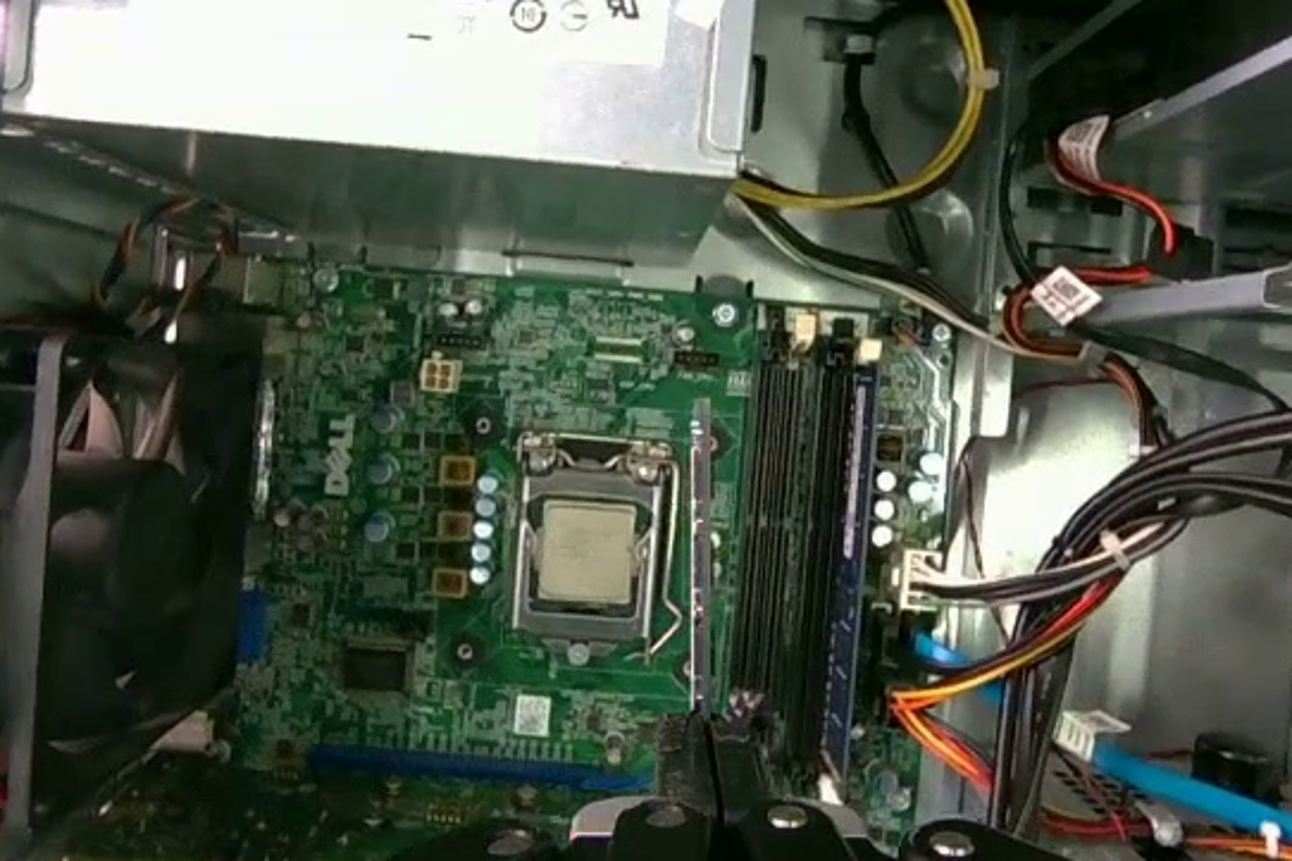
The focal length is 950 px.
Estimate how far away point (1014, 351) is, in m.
0.304
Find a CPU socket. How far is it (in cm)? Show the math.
Pixel: (597, 494)
Endpoints: (585, 639), (600, 437)
Size in the image = √((600 - 585)² + (639 - 437)²) = 203 px
True size ≈ 6.6 cm
Distance = focal length · true size / size in the image = 950 · 6.6 / 203 = 30.9 cm
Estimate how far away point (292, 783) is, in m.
0.288
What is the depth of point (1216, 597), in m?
0.338
